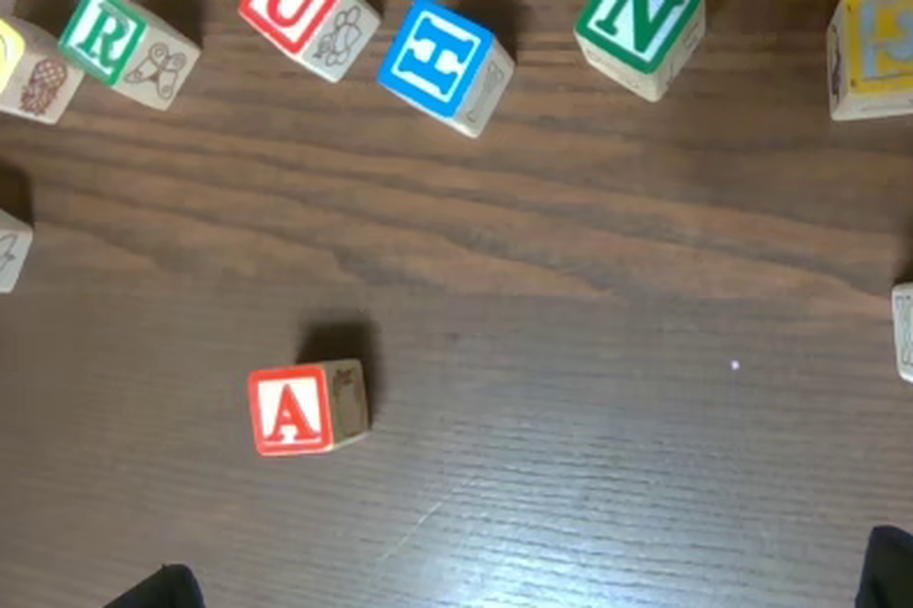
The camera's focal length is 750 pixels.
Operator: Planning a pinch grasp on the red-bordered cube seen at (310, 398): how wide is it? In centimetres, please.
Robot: approx. 3.9 centimetres
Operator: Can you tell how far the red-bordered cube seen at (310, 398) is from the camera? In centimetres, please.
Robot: approx. 25.2 centimetres
